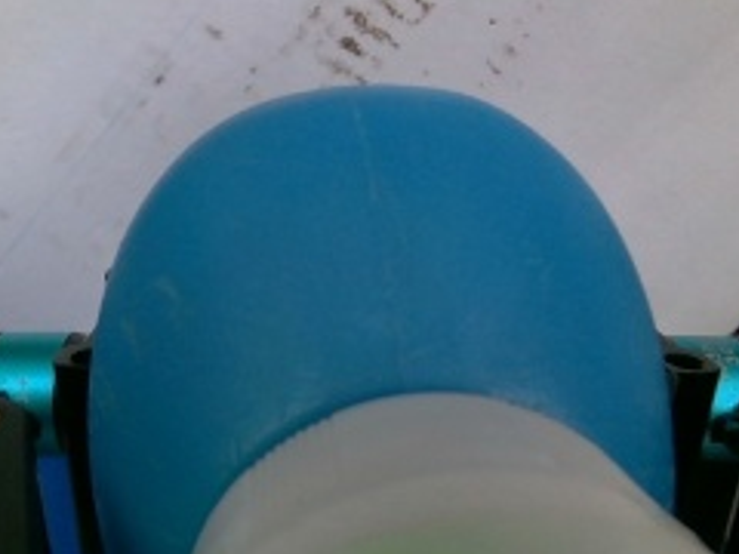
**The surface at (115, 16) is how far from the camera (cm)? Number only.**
27.6

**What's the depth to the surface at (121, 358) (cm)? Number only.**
8.4

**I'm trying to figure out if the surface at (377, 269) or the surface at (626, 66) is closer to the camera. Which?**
surface at (377, 269)

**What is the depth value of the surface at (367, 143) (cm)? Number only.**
9.2

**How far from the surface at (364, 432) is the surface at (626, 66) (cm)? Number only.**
29.6

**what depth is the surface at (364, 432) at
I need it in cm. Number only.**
7.1

